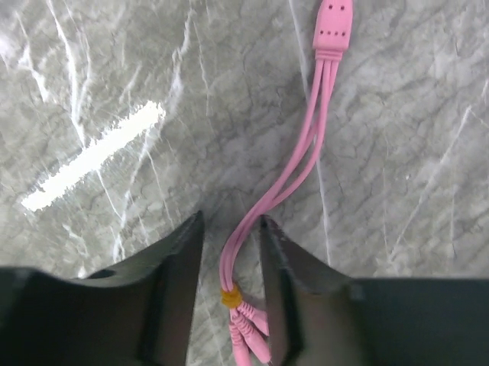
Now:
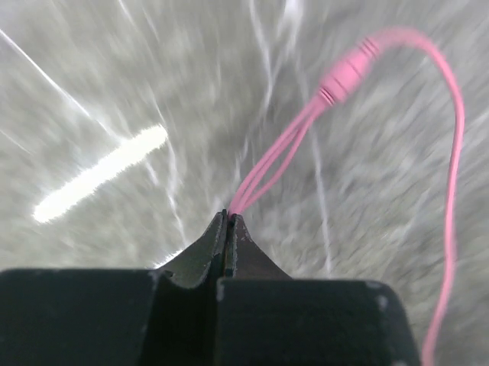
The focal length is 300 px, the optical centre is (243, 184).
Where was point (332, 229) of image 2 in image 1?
[330, 168]
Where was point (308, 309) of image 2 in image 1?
on the gripper
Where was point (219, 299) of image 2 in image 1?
on the gripper
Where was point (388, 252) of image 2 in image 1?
[413, 200]
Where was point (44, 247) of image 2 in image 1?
out of view
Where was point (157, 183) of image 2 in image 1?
[50, 99]
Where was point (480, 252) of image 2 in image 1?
out of view
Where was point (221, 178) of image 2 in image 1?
[151, 88]
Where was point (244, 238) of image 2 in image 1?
on the gripper
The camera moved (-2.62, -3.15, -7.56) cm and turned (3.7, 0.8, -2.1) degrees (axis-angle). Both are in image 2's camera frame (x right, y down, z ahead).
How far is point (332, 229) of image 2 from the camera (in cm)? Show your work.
Match in image 1: (330, 168)
Lens distortion: small
Without the rotation = (330, 168) rotated by (-3.7, -0.8, 2.1) degrees = (326, 191)
Disparity in y = 191 - 229 = -38 px
Pixels from centre = 191 - 184 = 7 px
Depth = (focal length · move down - pixels from centre · move ahead) / disparity = (300 · (-3.15) - 7 · (-7.56)) / (-38) = (-945 - (-52.92)) / (-38) = -892.08 / (-38) = 23.5 cm
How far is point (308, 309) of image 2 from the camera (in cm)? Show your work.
Match in image 1: it moves with the camera, so can't triangulate
Estimated depth ≈ 3.0 cm
